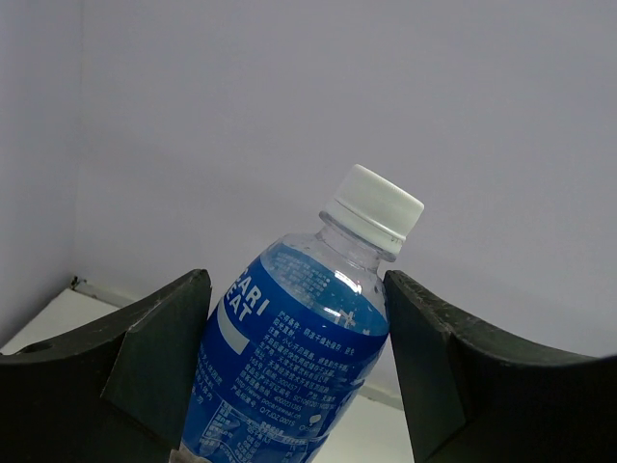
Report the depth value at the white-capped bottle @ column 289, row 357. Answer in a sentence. The picture puts the white-capped bottle @ column 289, row 357 at a depth of 111 mm.
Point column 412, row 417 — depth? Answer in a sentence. Relative to the camera, point column 412, row 417 sits at a depth of 114 mm.
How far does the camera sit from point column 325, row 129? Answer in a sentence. From where the picture was taken, point column 325, row 129 is about 493 mm away.
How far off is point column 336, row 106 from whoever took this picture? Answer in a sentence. Relative to the camera, point column 336, row 106 sits at a depth of 477 mm.
